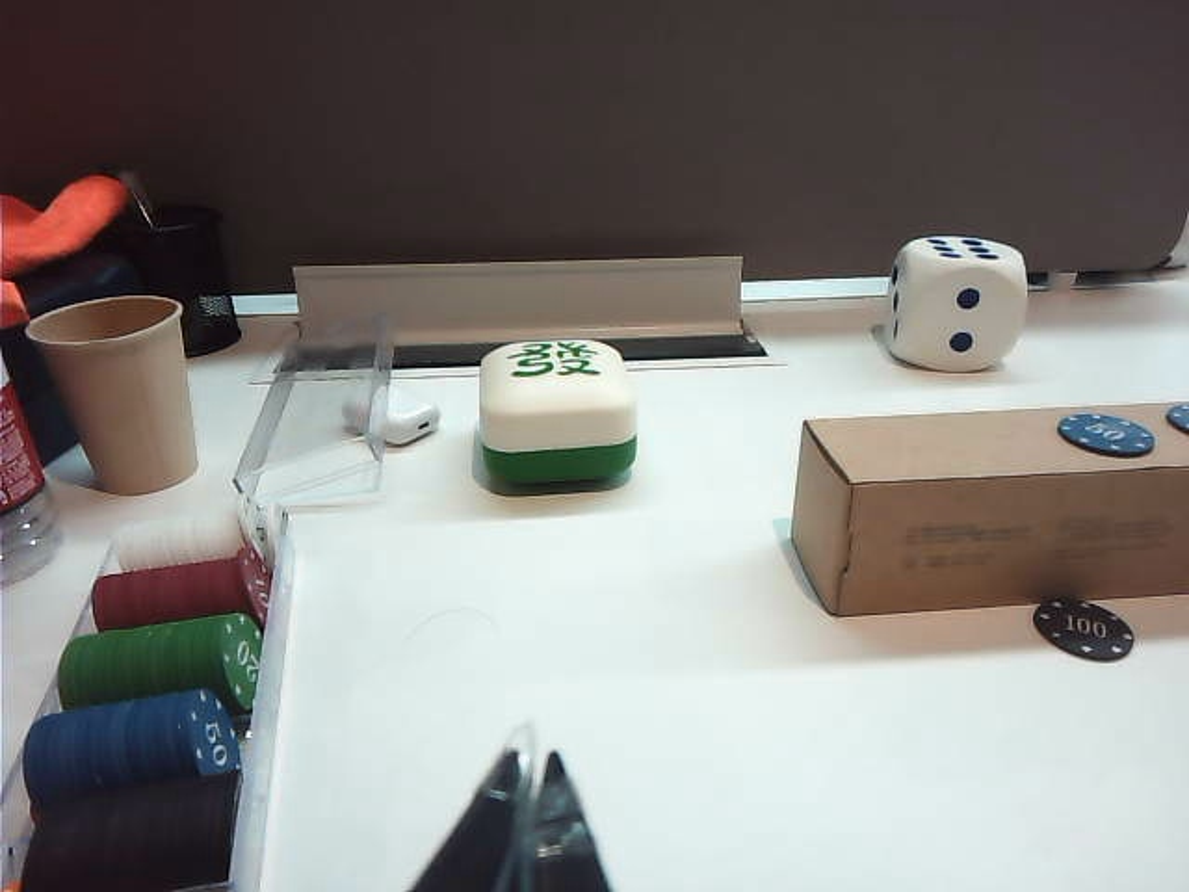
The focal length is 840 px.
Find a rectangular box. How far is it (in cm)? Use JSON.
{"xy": [922, 511], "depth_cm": 35.6}
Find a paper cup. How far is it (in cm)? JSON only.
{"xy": [114, 354], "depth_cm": 43.6}
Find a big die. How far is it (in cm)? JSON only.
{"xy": [959, 287], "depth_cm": 59.9}
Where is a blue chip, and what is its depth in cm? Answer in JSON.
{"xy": [1104, 435], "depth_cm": 37.7}
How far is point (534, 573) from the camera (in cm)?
40.7
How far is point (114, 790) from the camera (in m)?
0.254
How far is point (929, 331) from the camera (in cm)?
61.7
